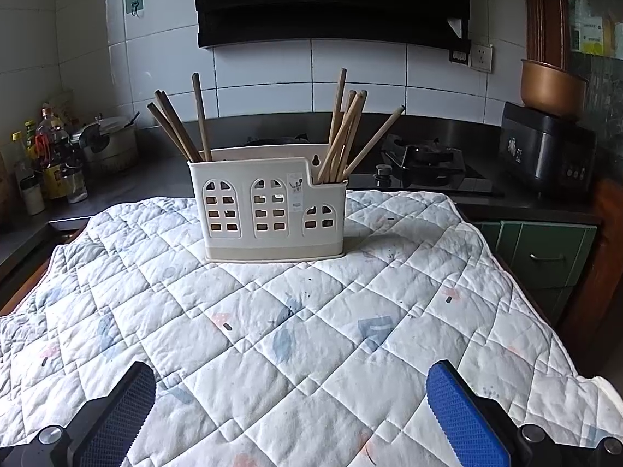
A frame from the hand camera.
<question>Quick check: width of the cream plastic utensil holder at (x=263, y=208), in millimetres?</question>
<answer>Probably around 189 mm.</answer>
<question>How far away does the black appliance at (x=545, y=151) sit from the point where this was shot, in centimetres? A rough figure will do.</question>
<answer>67 cm.</answer>
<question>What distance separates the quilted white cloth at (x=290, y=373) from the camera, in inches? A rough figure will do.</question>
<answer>About 12 in from the camera.</answer>
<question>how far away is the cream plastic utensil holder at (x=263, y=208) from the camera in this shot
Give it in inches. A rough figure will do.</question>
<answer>Approximately 16 in.</answer>
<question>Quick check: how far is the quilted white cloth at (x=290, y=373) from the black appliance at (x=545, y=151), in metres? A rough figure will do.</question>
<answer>0.89 m or so.</answer>
